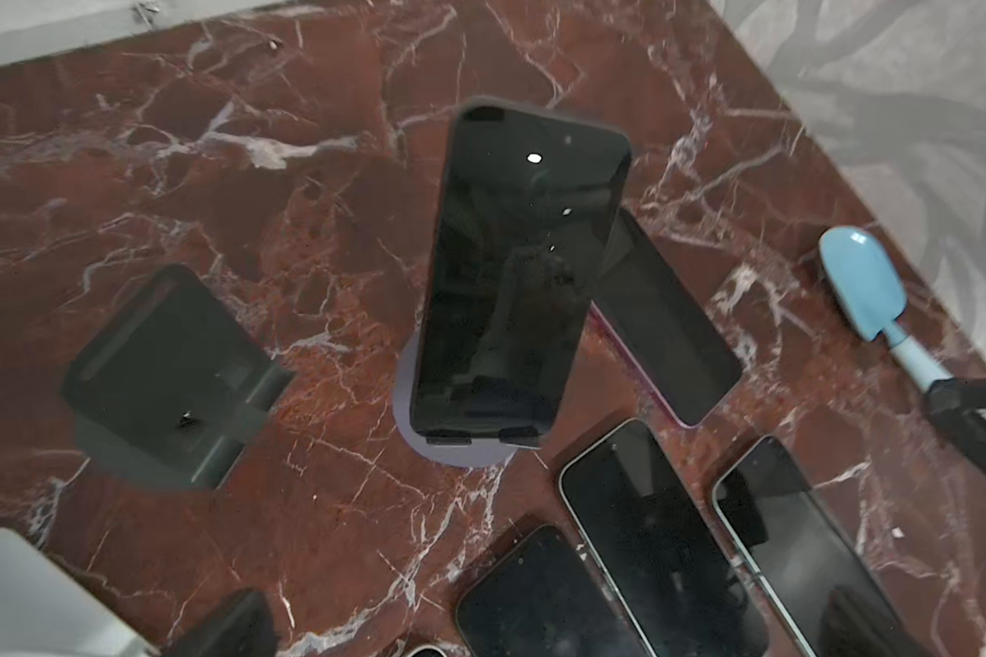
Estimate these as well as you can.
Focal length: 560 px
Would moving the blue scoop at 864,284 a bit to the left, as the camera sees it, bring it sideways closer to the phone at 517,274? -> Yes.
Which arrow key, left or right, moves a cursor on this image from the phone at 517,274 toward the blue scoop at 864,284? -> Right.
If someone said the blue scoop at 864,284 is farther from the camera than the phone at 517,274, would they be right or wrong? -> Right.
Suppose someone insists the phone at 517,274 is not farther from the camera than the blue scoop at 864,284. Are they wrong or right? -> Right.
